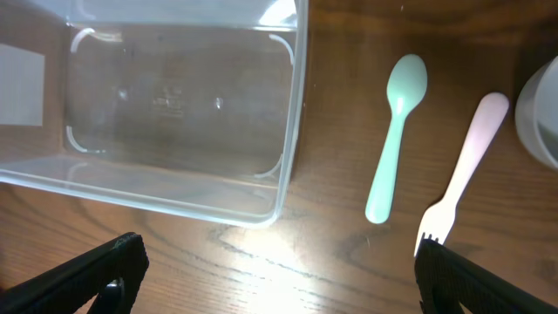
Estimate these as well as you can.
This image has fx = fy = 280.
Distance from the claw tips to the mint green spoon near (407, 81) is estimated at 22.1 cm.
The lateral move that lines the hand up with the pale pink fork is 14.7 cm right.
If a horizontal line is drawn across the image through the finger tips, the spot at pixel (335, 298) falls below it.
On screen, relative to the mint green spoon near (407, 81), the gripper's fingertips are lower.
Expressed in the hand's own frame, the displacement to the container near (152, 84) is 14.0 cm left, 1.3 cm up and 24.6 cm forward.
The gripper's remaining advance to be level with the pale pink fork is 13.9 cm.
